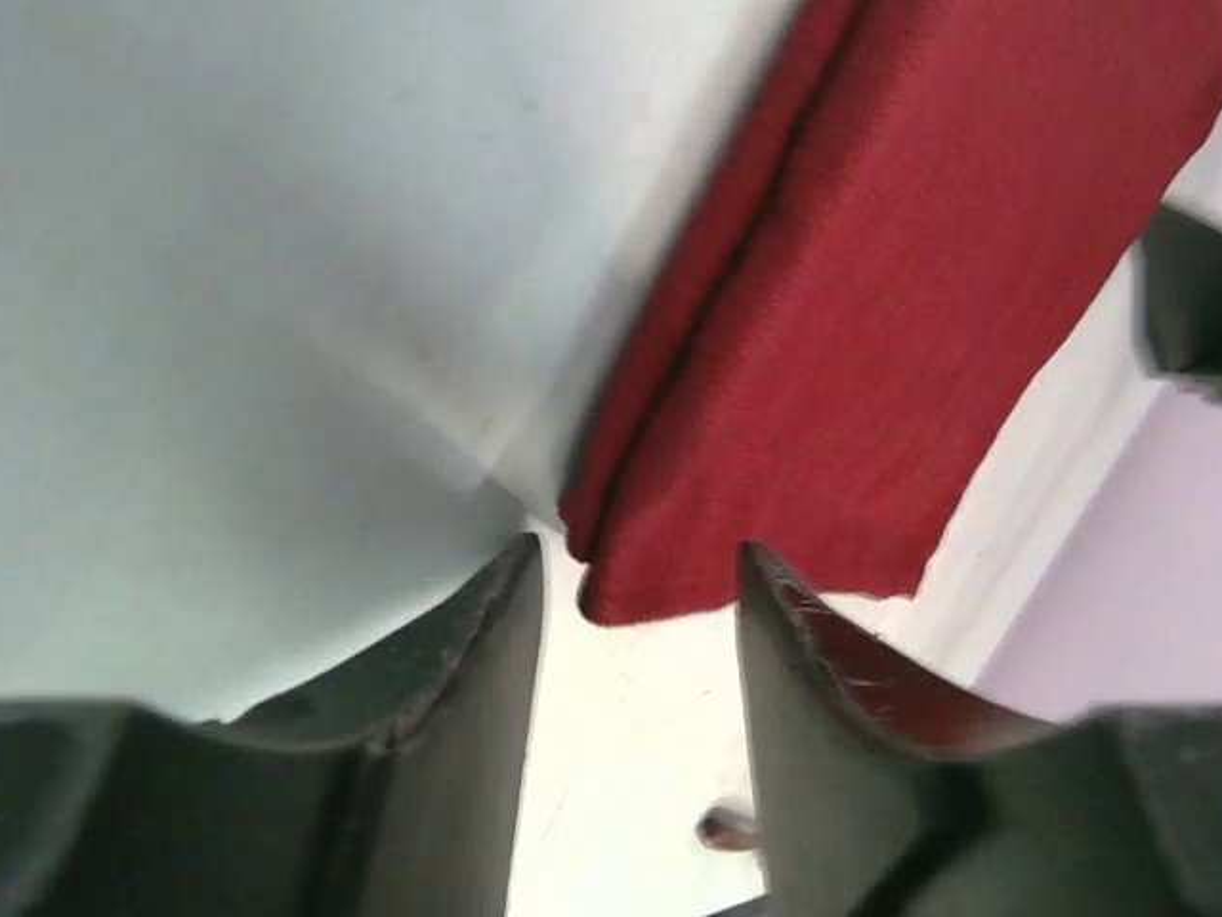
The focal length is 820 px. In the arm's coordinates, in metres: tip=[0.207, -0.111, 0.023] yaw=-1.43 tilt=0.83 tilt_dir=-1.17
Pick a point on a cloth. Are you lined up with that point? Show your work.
Cloth: at (969, 134)
Going straight down, the gripper lands at: (605, 535)
Gap right in the picture ≈ 0.123 m
Gap up in the picture ≈ 0.045 m
Picture right, in the arm's axes = (cos(yaw), sin(yaw)) = (cos(-1.43), sin(-1.43)) = (0.140, -0.990)
Picture up, in the arm's axes = (-sin(yaw), cos(yaw)) = (0.990, 0.140)
Move = gap right × picture right + gap up × picture up = 0.123 × (0.140, -0.990) + 0.045 × (0.990, 0.140) = (0.062, -0.115) m
Goal = tip + move = (0.207, -0.111) + (0.062, -0.115) = (0.269, -0.226) m
Length of the move = √(0.062² + (-0.115)²) = 0.131 m
Lined up (within 0.02 m)? 0.131 ≥ 0.02, so no
